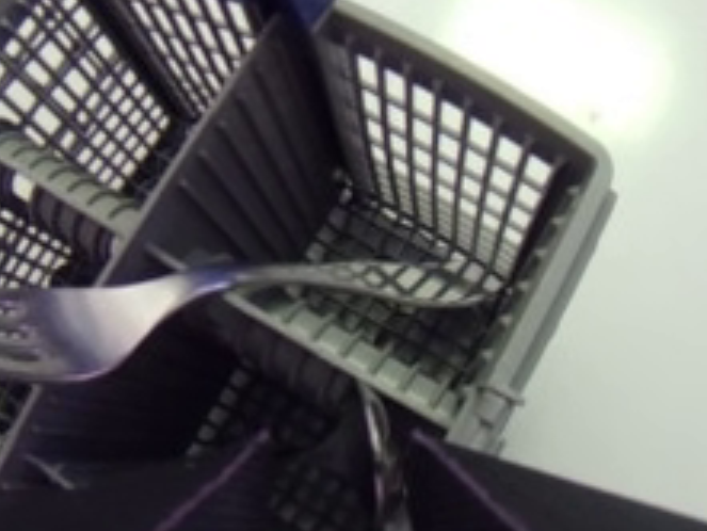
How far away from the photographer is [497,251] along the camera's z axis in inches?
8.11

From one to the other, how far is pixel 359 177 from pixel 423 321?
0.165ft

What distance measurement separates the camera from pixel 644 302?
0.780 ft

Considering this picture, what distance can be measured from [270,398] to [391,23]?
0.443 feet

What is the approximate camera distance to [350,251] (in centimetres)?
24.1

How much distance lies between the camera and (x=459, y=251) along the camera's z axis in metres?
0.230

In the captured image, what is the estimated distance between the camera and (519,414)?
0.766 feet

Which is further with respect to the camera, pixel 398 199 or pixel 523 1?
pixel 523 1

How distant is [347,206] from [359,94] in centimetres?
7.5

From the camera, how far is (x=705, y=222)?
0.793 feet

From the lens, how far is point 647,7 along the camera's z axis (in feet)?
0.868

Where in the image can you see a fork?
(39,324)

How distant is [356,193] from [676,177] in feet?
0.388

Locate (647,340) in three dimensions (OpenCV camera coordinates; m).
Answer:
(0.101, 0.026, 0.235)

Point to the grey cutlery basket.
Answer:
(465, 113)

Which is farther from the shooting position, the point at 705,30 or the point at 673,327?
the point at 705,30

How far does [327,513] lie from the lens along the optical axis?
22.2cm

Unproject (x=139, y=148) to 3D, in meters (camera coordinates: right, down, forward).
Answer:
(-0.073, -0.040, 0.239)

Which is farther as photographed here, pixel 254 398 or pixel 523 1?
pixel 523 1
